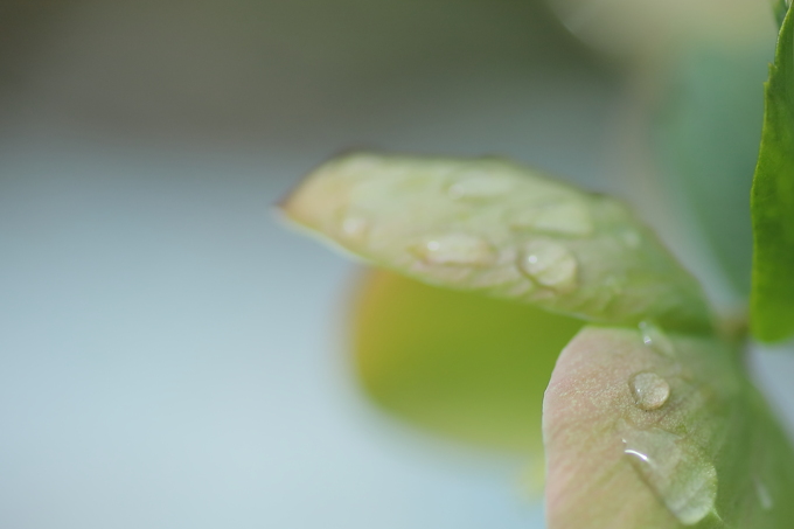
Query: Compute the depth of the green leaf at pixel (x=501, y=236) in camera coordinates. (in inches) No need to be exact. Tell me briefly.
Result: The camera sees the green leaf at pixel (x=501, y=236) at a depth of 3 inches.
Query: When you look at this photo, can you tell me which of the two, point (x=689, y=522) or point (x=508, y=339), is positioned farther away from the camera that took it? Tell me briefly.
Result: Comparing how far point (x=689, y=522) and point (x=508, y=339) are from the camera, the farther is point (x=508, y=339).
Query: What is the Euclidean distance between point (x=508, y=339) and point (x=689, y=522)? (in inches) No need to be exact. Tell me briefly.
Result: The straight-line distance between point (x=508, y=339) and point (x=689, y=522) is 1 inch.
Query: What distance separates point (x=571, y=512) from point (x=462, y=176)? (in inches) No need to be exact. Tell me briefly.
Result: Measured in 3D, the distance from point (x=571, y=512) to point (x=462, y=176) is 1 inch.
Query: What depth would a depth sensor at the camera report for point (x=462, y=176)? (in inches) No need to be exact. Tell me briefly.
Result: Measured from the camera, point (x=462, y=176) is 3 inches away.
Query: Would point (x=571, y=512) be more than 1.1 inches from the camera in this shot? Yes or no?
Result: yes
